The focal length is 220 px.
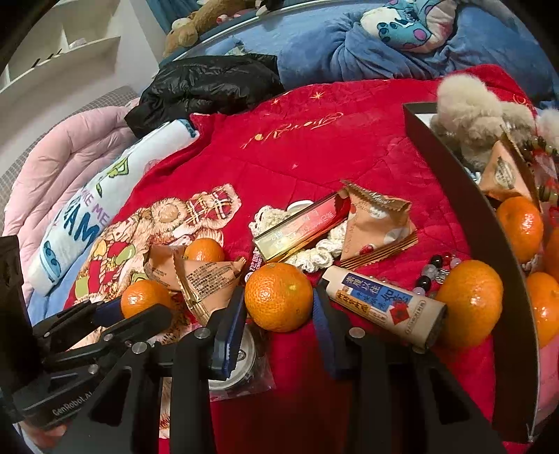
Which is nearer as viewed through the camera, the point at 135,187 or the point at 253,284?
the point at 253,284

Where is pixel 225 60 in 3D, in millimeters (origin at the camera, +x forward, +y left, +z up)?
(576, 195, 655)

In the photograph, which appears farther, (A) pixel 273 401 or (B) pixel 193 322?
(B) pixel 193 322

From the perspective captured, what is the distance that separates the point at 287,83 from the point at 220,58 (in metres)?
0.30

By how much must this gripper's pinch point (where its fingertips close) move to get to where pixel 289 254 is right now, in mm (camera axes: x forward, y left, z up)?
(4, -6, 26)

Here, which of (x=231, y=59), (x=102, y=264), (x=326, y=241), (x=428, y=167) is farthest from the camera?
(x=231, y=59)

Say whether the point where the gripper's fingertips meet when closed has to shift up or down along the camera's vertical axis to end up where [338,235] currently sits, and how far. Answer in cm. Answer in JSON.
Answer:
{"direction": "up", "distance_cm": 3.8}

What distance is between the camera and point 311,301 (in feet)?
0.36

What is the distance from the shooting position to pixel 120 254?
24.2 centimetres

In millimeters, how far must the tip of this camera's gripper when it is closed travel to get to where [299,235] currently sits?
40

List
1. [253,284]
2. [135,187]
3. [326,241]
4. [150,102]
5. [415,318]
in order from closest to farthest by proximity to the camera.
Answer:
1. [415,318]
2. [253,284]
3. [326,241]
4. [135,187]
5. [150,102]

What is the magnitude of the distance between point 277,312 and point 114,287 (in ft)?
0.72

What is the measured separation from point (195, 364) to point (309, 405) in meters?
0.06

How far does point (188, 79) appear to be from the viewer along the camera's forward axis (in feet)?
1.77

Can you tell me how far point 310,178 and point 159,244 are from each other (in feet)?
0.62

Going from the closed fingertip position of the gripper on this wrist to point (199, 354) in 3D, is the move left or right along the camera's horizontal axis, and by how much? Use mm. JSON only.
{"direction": "left", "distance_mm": 30}

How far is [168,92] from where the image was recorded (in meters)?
0.55

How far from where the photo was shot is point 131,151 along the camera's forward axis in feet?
1.56

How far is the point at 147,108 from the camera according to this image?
70.1 cm

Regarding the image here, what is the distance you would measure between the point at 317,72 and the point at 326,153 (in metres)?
0.47

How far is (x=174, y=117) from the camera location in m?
0.60

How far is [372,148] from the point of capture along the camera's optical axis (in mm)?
214

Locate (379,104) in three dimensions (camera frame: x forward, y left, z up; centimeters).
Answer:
(30.0, -18.0, 23.8)

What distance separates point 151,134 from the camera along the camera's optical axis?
0.52 meters

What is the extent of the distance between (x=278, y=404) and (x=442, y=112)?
0.734ft

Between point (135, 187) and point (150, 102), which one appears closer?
point (135, 187)

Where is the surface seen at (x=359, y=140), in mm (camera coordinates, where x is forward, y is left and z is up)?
(236, -101, 121)
